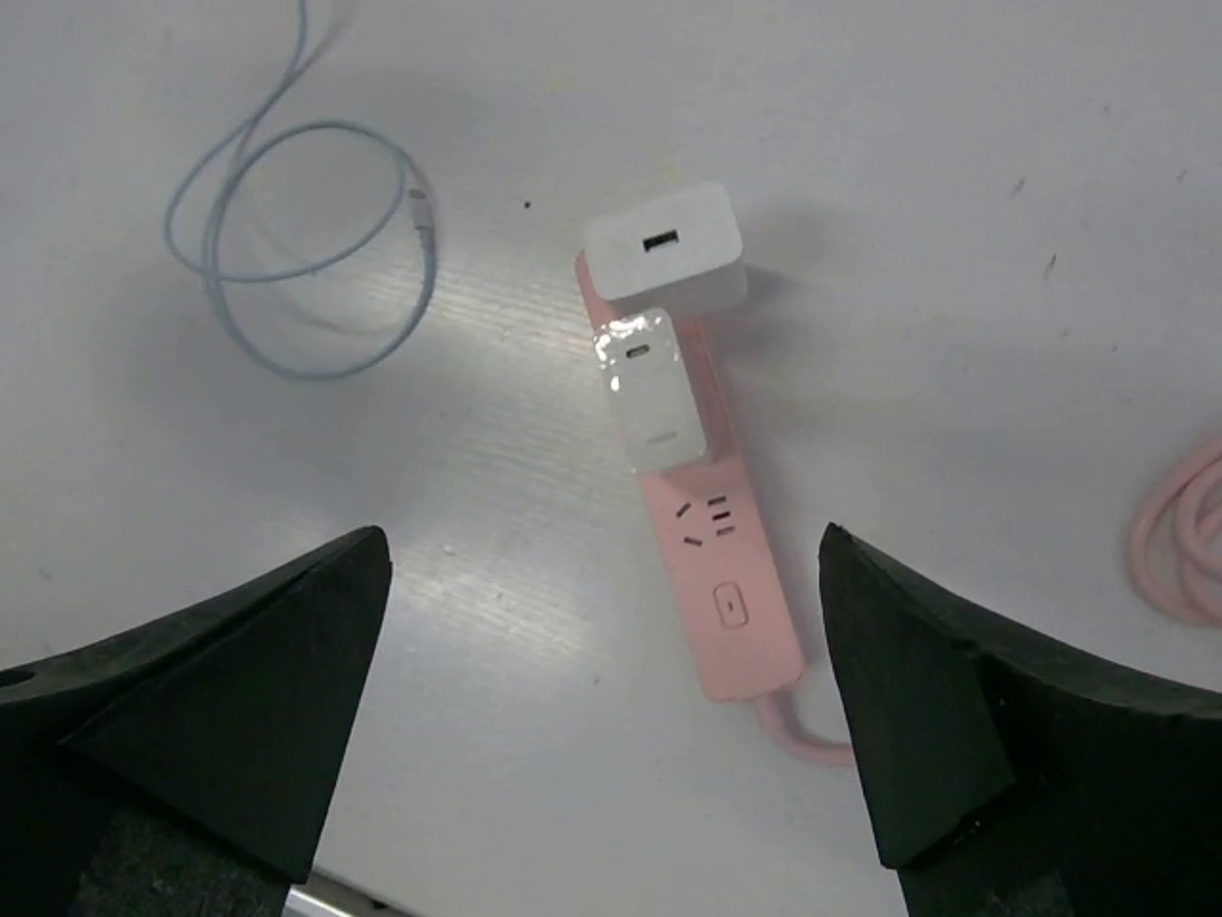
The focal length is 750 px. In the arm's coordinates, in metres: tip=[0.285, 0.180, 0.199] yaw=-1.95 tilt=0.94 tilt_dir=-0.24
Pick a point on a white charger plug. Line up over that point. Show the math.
White charger plug: pixel (669, 253)
Where the gripper would land: (696, 517)
Gap right in the picture ≈ -0.002 m
Gap up in the picture ≈ 0.094 m
Picture right, in the arm's axes = (cos(yaw), sin(yaw)) = (cos(-1.95), sin(-1.95)) = (-0.370, -0.929)
Picture up, in the arm's axes = (-sin(yaw), cos(yaw)) = (0.929, -0.370)
Move = gap right · picture right + gap up · picture up = -0.002 · (-0.370, -0.929) + 0.094 · (0.929, -0.370) = (0.088, -0.033) m
New position = tip + move = (0.285, 0.180) + (0.088, -0.033) = (0.373, 0.147) m
Distance to move = √(0.088² + (-0.033)²) = 0.094 m
Already lined up (within 0.02 m)? 0.094 ≥ 0.02, so no
